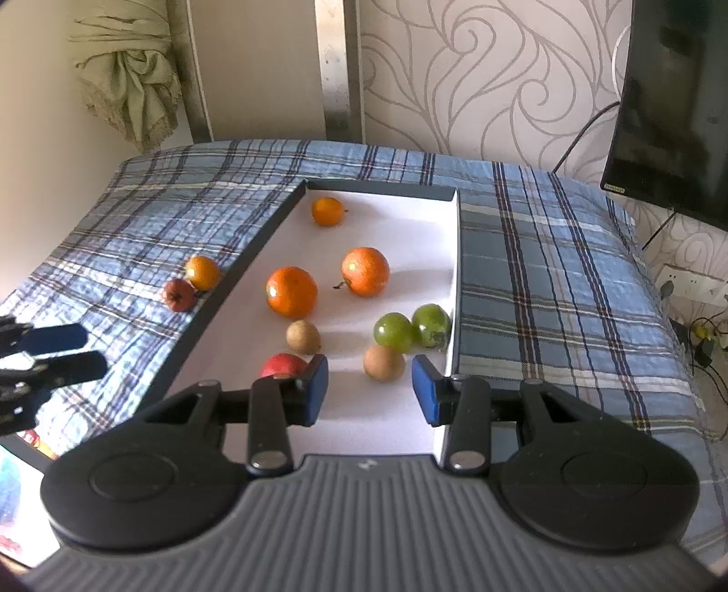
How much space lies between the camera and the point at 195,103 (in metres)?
0.60

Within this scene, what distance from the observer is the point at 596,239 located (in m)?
0.33

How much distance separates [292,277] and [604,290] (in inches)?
11.58

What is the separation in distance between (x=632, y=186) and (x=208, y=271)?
0.65m

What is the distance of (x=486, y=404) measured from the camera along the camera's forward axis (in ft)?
0.26

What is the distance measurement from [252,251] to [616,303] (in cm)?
34.7

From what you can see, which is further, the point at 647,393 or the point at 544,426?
the point at 647,393

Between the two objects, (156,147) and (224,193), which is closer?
(224,193)

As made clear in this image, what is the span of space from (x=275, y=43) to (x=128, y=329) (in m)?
0.54

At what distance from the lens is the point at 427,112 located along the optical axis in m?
0.57

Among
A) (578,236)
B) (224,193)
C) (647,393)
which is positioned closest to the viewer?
(647,393)

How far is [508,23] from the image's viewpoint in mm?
410

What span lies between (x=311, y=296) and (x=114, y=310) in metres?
0.23

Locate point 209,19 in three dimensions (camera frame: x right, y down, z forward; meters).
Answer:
(-0.318, -0.518, 0.466)

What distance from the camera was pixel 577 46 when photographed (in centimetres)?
39.1

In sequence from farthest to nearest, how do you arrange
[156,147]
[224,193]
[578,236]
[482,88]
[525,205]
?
[156,147] → [482,88] → [224,193] → [525,205] → [578,236]

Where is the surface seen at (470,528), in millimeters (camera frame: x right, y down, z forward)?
(15, 38, 39)

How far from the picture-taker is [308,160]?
0.48 m

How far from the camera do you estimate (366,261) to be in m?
0.26

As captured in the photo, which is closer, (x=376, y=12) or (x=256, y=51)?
(x=376, y=12)

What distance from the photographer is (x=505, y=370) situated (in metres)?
0.22

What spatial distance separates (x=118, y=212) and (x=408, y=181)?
478 mm

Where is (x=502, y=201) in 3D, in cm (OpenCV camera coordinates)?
(17.0, -10.0, 40.1)
